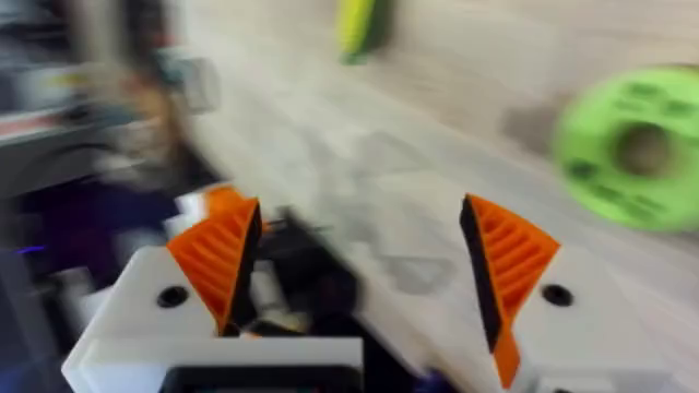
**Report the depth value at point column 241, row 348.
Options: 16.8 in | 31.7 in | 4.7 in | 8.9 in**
4.7 in

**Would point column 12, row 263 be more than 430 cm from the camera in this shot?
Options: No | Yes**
No

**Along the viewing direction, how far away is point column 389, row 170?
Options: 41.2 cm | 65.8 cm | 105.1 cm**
41.2 cm

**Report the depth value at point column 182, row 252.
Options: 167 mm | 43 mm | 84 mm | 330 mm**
167 mm

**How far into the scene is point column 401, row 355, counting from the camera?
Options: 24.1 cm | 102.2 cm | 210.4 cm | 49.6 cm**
49.6 cm

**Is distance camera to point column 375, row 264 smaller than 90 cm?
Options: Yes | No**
Yes

